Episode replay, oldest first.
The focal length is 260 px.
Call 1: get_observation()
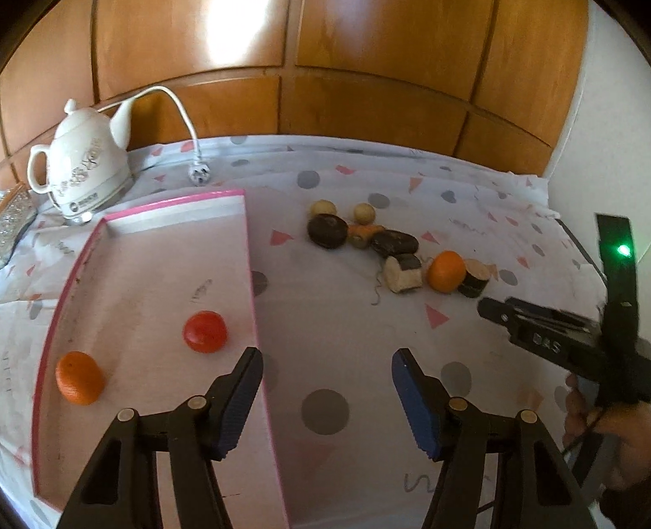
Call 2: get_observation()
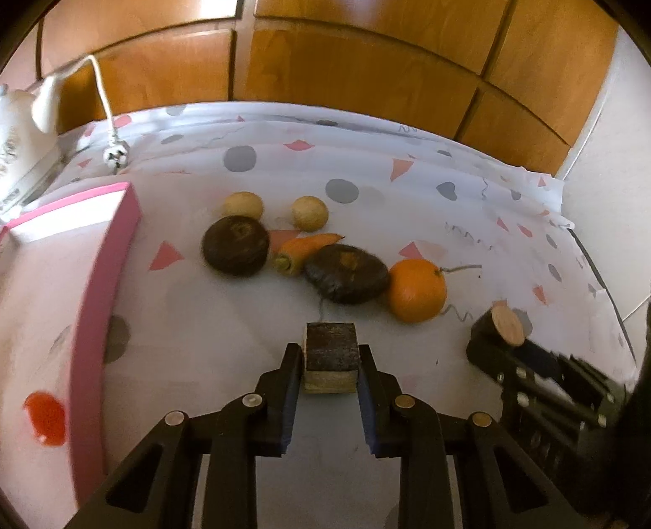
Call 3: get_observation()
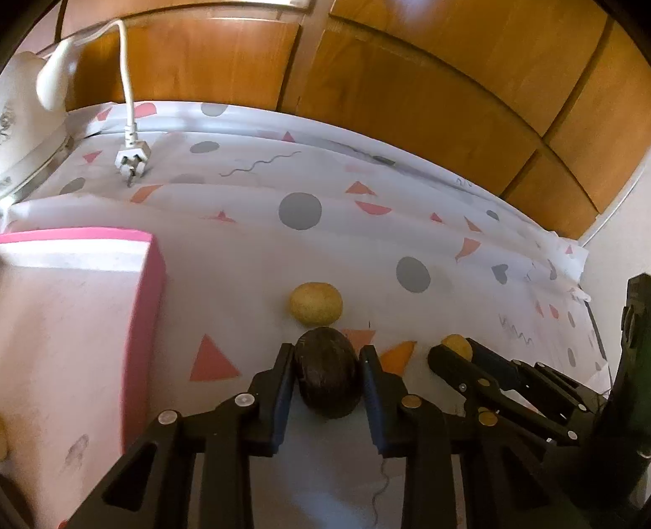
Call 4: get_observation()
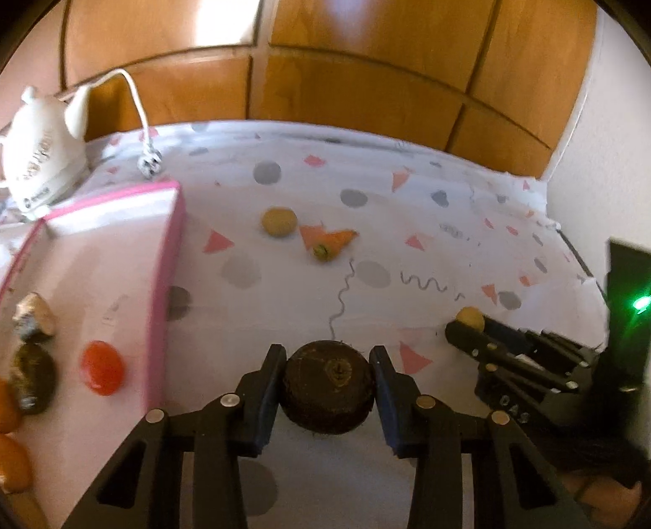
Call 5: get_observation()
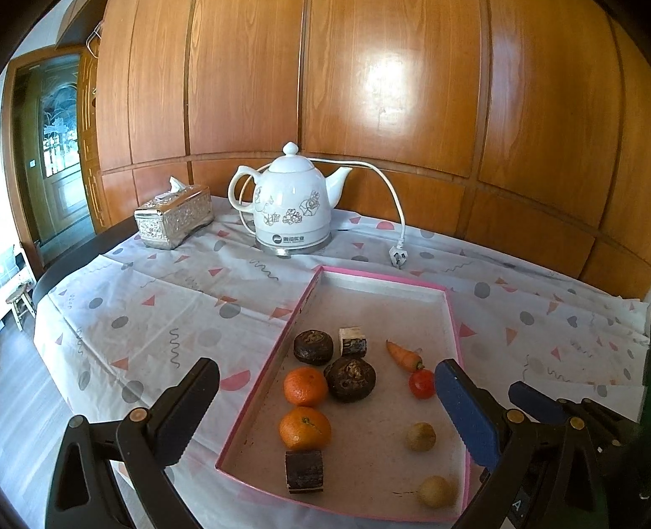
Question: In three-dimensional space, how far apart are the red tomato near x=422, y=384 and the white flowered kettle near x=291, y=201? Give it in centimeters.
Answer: 33.7 centimetres

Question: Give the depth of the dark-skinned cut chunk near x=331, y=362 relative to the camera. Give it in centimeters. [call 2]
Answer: 10.2 centimetres

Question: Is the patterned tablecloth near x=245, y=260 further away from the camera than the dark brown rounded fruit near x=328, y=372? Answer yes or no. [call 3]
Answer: yes

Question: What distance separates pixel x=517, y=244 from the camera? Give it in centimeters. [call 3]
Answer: 31.4 centimetres

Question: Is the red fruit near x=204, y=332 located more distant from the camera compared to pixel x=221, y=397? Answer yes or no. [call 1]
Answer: yes

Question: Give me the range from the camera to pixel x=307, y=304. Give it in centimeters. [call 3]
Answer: 13.2 centimetres

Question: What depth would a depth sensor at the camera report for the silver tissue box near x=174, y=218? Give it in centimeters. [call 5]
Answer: 47.7 centimetres

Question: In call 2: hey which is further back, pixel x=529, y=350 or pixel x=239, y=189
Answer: pixel x=239, y=189

